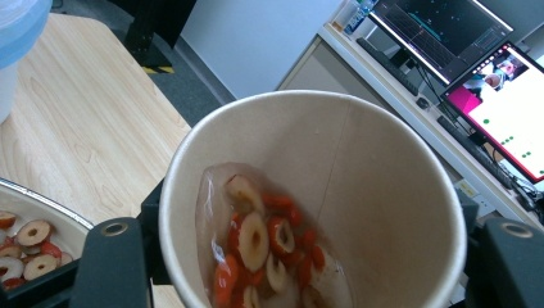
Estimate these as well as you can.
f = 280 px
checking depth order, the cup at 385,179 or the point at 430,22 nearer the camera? The cup at 385,179.
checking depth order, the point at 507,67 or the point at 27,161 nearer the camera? The point at 27,161.
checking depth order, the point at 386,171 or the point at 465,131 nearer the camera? The point at 386,171.
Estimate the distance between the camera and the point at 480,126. Roughly 1.37 m.
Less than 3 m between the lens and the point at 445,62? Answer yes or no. Yes.
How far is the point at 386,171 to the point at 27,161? Roughly 0.39 m.
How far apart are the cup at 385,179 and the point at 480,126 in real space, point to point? Roughly 1.63 m.
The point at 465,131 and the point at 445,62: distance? Roughly 0.38 m.
